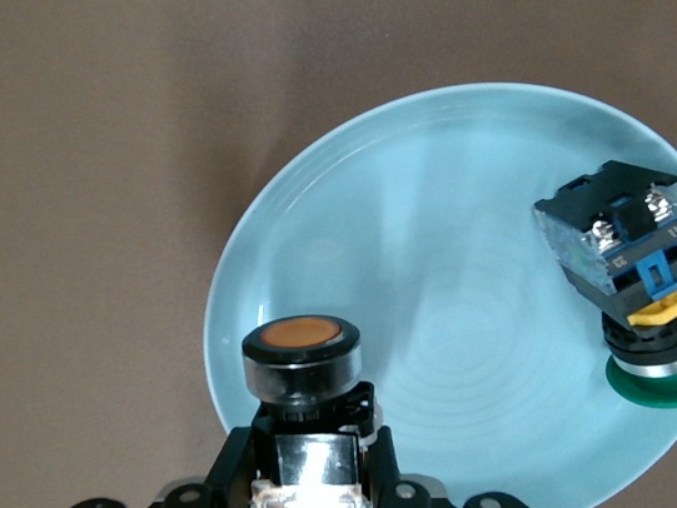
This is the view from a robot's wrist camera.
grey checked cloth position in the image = no grey checked cloth in this image
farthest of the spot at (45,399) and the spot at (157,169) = spot at (45,399)
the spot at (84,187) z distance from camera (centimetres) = 17
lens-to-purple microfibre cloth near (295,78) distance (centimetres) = not found
